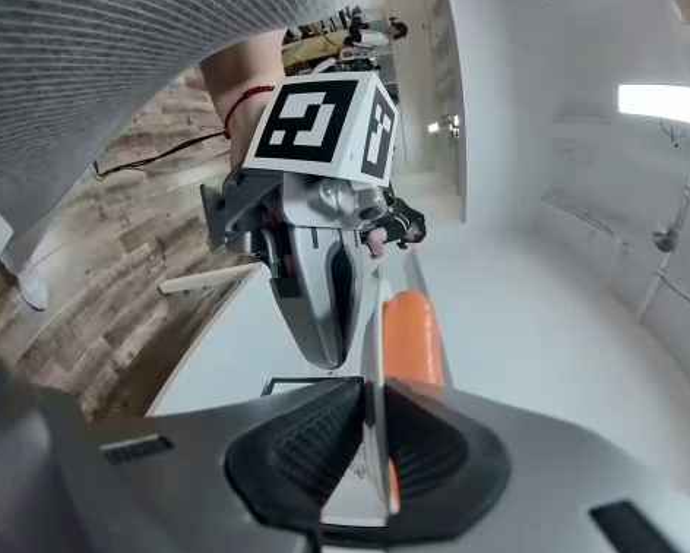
From the camera, how far is the spot at pixel (379, 394), in inches? Leave out the unit.
4
How far is the spot at pixel (177, 214) from where the picture was taken, in inches? Leave out the unit.
45
Which is the far one, the spot at pixel (348, 448) or the spot at pixel (493, 283)?
spot at pixel (493, 283)
In the actual world, the spot at pixel (320, 237) is how far from the spot at pixel (252, 376), in inches? Leave out the unit.
26
